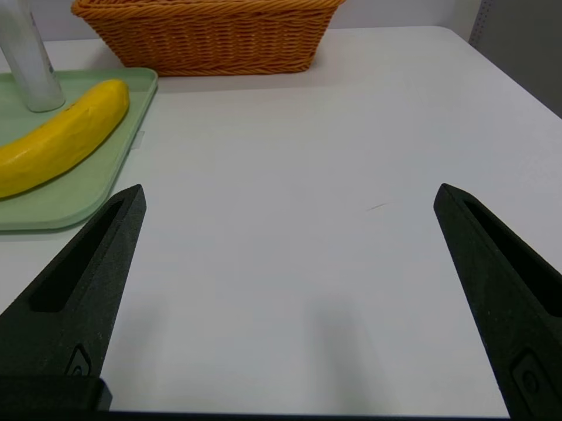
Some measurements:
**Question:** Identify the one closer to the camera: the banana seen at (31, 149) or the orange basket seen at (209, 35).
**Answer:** the banana

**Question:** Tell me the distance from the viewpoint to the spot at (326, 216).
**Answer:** 26.8 centimetres

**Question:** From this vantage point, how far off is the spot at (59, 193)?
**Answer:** 28.0 centimetres

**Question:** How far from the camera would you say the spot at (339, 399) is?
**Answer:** 17.7 centimetres

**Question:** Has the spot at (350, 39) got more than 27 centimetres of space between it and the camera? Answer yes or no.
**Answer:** yes

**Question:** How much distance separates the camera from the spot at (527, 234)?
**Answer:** 25.8 centimetres

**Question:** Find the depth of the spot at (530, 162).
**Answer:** 31.8 centimetres

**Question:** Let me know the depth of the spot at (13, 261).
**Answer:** 23.2 centimetres

